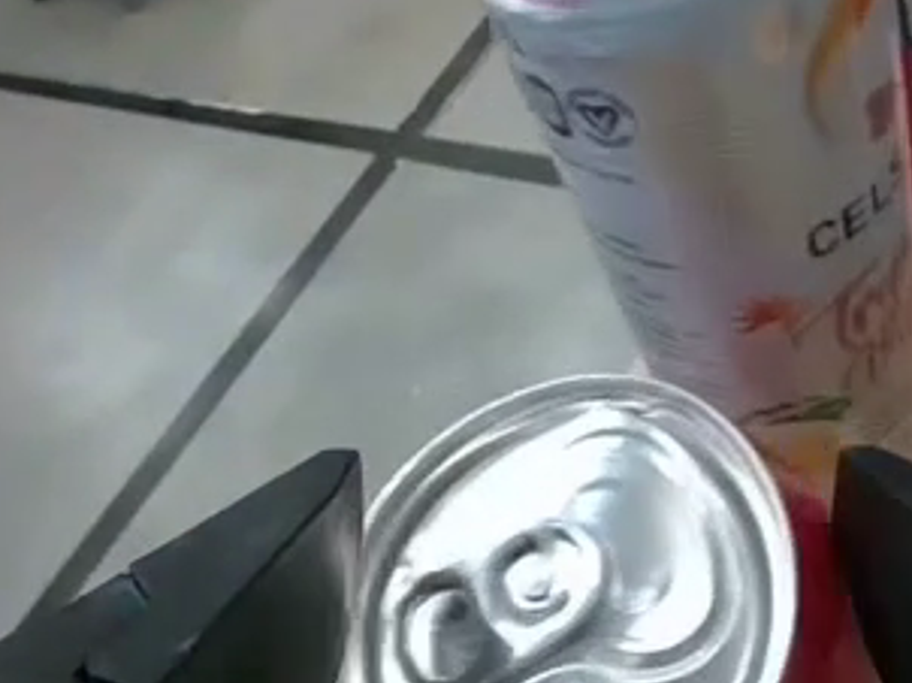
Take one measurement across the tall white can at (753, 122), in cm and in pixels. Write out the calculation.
Real size ~ 5.2 cm
Edges: (544, 139), (902, 111)
Size in the image = sqrt((902 - 544)**2 + (139 - 111)**2) = 359 px
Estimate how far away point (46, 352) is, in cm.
213.8
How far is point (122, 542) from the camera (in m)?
1.705
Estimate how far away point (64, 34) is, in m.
3.188
